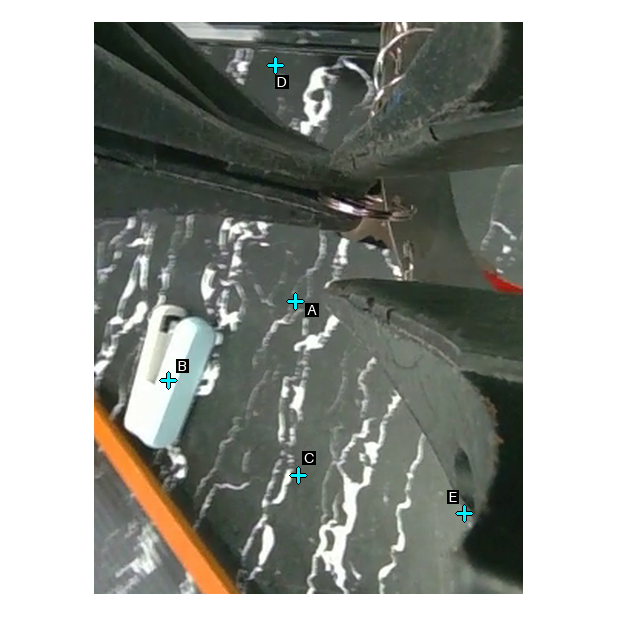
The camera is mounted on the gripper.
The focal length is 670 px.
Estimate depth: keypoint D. 19.9 inches.
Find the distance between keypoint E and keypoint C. 4.6 inches.
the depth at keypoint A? 18.6 inches.
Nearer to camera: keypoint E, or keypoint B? Keypoint E.
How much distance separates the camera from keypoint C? 18.1 inches.
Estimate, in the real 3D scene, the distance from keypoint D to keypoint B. 10.2 inches.
